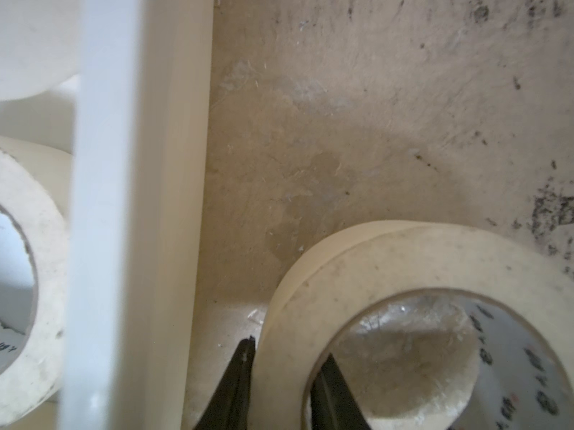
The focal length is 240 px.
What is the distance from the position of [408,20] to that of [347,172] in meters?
0.076

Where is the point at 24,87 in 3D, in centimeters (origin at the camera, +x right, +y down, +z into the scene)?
(-9.4, -4.2, 8.3)

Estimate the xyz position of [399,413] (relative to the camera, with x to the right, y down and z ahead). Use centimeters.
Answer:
(5.9, 9.9, 13.1)

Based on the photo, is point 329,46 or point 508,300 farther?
point 329,46

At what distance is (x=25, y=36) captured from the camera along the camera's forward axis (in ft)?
0.224

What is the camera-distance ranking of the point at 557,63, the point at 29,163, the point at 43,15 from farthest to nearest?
the point at 557,63 > the point at 29,163 > the point at 43,15

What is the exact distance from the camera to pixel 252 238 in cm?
12.8

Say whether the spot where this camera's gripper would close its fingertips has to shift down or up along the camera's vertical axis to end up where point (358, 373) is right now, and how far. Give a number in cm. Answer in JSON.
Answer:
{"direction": "down", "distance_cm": 2.8}

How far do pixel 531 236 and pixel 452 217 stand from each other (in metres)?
0.040

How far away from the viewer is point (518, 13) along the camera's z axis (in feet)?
0.392

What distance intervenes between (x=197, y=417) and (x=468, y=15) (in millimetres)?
240

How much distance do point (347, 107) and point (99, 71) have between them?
0.112 metres

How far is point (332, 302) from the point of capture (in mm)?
68

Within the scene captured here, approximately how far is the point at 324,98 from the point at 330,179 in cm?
3.8

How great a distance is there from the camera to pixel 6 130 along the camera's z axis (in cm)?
12.5

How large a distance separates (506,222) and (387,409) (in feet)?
0.358

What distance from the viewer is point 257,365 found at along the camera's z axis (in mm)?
69

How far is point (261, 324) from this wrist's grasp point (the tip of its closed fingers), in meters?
0.037

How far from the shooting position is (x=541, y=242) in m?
0.125

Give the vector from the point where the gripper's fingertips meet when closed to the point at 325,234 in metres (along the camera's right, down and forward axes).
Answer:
(0.022, -0.041, 0.032)

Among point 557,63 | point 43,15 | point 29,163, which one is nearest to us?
point 43,15

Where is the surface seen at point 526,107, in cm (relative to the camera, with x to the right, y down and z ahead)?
(11.7, -4.9, 12.2)

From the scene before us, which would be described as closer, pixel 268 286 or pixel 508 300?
pixel 508 300

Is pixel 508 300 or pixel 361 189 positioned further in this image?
pixel 361 189

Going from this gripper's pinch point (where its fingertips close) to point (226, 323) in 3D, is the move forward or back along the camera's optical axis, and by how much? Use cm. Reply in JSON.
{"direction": "forward", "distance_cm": 3.5}

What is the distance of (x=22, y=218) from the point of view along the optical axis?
89mm

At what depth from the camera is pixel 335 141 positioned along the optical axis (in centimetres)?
12.4
